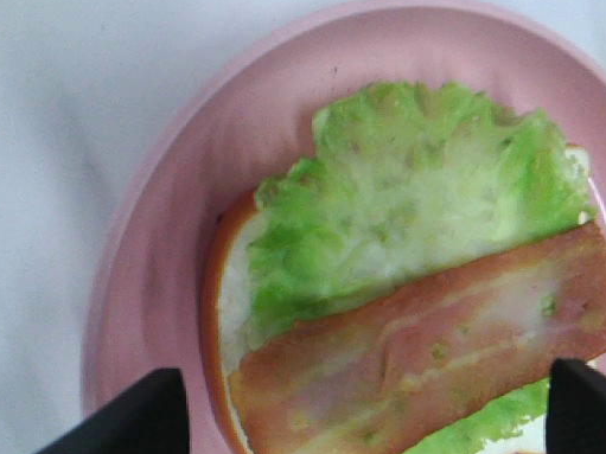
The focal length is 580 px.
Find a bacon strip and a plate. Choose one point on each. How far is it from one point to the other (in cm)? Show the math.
Bacon strip: pixel (344, 390), depth ≈ 15.7 cm
Plate: pixel (243, 129), depth ≈ 16.3 cm
Gap in the image plane ≈ 7.7 cm
Depth gap = 16.3 - 15.7 = 0.6 cm
Distance = √(gap in the image plane² + depth gap²) = √(7.7² + 0.6²) = 7.7 cm
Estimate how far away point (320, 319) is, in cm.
15.6
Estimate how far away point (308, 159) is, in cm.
15.7
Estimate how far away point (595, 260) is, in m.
0.191
